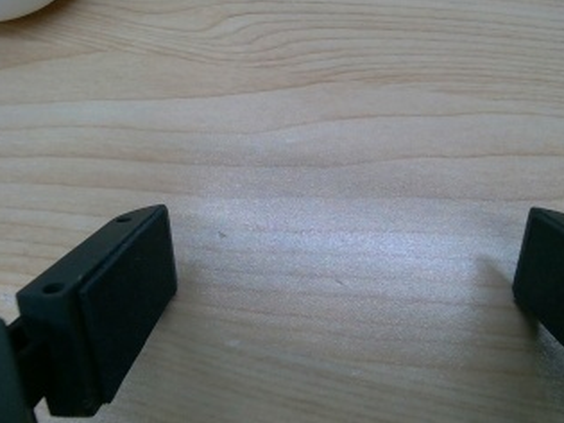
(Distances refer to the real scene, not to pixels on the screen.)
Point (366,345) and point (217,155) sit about 67 millimeters from each other.
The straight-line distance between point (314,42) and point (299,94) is 25 millimeters.
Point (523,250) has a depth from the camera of 81 millimeters.
